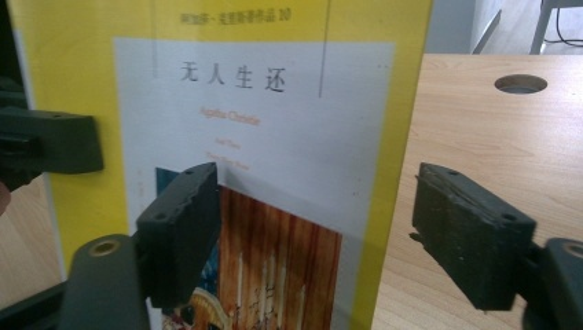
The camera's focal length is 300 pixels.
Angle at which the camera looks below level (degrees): 37
